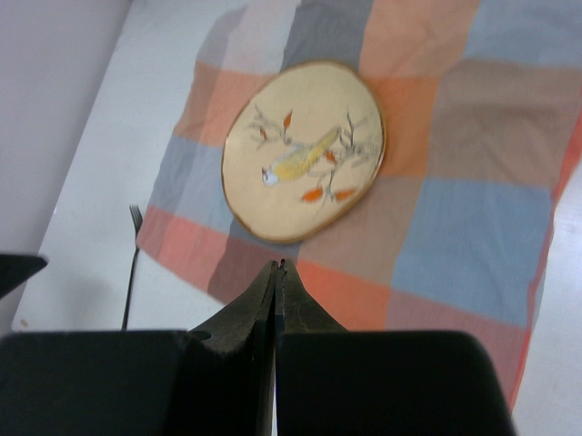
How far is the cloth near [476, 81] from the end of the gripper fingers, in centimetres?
25.1 cm.

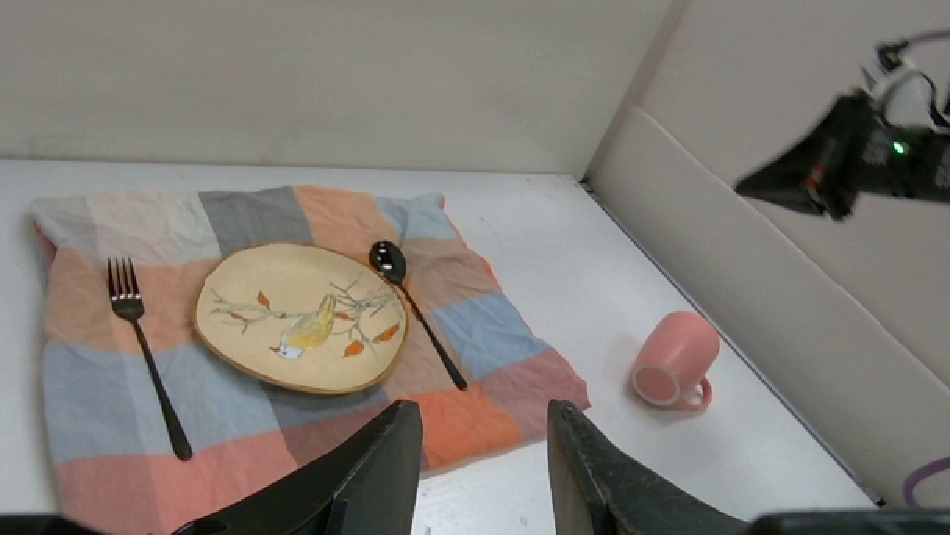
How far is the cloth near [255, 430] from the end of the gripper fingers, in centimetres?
39.9 cm.

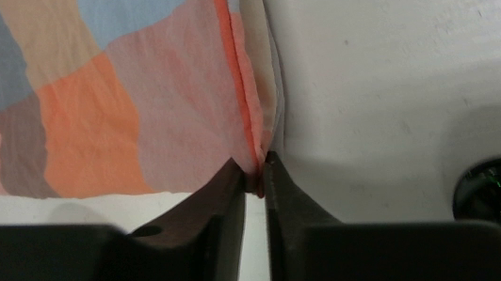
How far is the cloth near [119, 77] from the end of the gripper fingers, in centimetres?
9.8 cm.

